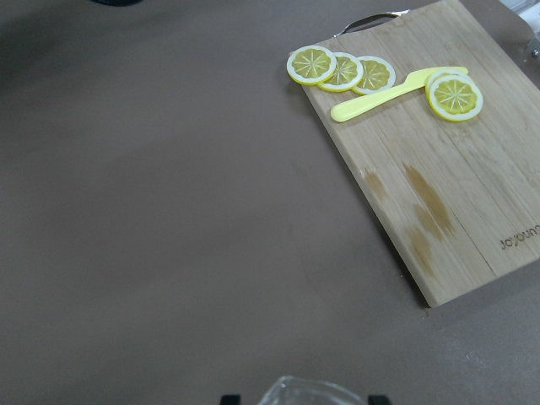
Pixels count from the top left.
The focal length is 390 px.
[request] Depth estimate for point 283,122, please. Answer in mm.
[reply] 452mm.
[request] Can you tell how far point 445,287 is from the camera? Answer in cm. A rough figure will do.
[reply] 35cm.
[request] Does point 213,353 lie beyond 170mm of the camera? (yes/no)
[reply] Yes.
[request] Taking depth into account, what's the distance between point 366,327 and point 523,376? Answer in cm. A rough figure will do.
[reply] 14cm.
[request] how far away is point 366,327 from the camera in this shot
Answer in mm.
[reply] 358mm.
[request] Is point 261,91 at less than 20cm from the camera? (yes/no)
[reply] No.
